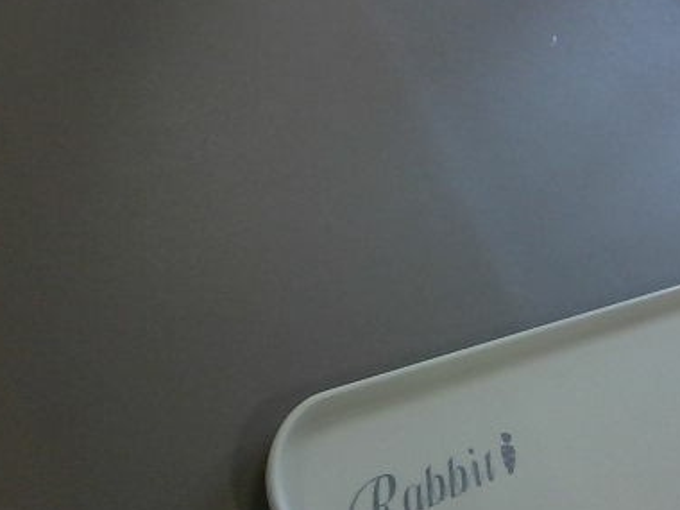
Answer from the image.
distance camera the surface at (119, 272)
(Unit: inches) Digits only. 12
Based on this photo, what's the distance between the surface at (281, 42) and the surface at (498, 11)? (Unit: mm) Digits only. 151
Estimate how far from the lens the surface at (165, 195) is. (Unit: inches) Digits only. 13
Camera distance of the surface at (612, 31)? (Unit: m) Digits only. 0.52
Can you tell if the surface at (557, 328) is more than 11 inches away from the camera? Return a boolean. True
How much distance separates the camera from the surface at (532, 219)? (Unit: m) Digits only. 0.42
